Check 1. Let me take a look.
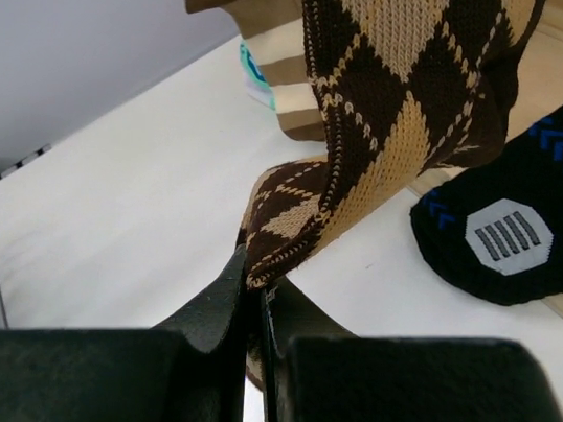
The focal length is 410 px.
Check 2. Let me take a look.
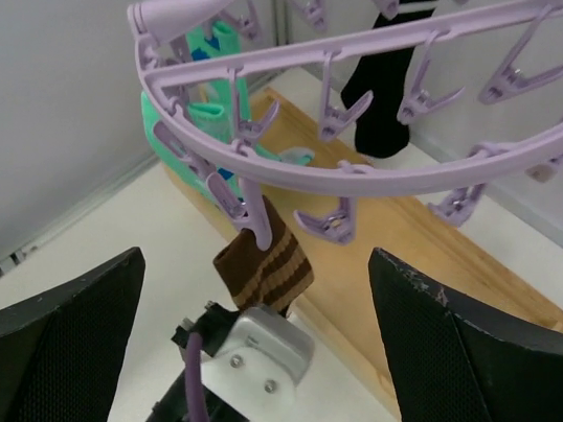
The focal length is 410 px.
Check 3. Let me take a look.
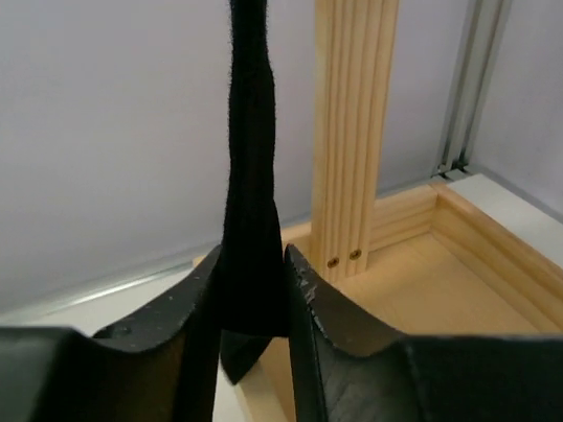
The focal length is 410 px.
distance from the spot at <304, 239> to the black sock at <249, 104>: 0.235 m
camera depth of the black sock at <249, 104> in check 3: 0.103 m
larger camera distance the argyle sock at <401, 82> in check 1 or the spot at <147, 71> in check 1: The spot at <147, 71> in check 1
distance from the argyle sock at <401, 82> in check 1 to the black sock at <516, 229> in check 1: 0.174 m
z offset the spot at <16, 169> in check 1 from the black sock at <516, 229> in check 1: 0.263 m
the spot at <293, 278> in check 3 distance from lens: 0.116 m
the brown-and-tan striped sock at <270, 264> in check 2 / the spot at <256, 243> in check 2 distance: 0.029 m
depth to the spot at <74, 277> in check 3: 0.416 m
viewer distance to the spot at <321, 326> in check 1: 0.081 m
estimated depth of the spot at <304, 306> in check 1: 0.093 m
